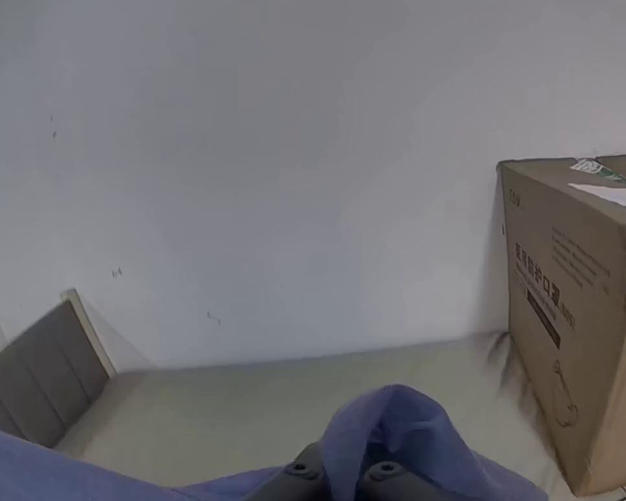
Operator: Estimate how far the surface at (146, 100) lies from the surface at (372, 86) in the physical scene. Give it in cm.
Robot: About 65.0 centimetres.
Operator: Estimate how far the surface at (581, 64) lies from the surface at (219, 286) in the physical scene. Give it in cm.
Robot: About 123.5 centimetres.
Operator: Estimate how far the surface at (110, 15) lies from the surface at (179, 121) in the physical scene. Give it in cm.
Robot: About 46.1 centimetres.
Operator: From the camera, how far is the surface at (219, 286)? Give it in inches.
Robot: About 44.9 inches.
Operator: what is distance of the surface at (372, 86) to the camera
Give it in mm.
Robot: About 871 millimetres.
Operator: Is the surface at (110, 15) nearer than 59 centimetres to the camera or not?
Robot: No.
